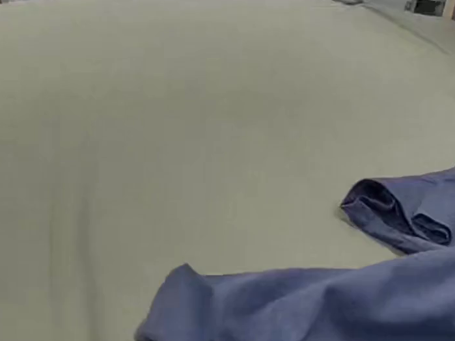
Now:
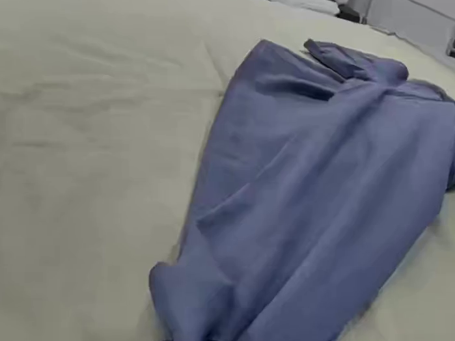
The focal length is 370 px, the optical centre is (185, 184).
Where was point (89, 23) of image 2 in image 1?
out of view
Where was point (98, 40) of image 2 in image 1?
out of view
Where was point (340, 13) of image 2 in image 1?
out of view
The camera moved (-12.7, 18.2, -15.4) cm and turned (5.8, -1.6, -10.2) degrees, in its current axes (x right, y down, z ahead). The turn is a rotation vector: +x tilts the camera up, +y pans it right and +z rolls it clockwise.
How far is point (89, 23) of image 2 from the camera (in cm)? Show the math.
In image 1: out of view, so can't triangulate
Depth ≈ 44.5 cm
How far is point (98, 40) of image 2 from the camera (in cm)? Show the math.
In image 1: out of view, so can't triangulate
Depth ≈ 38.8 cm
